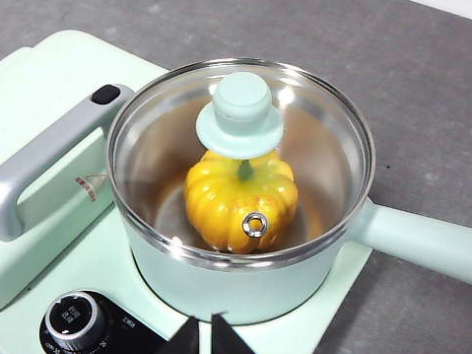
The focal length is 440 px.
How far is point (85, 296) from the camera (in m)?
0.288
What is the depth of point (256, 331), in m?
0.296
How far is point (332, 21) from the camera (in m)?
0.587
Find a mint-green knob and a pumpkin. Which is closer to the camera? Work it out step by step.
Mint-green knob: at (239, 124), depth ≈ 23.5 cm
Pumpkin: at (231, 193), depth ≈ 29.5 cm
Compare the depths: 23.5 < 29.5
Closer to the camera: mint-green knob
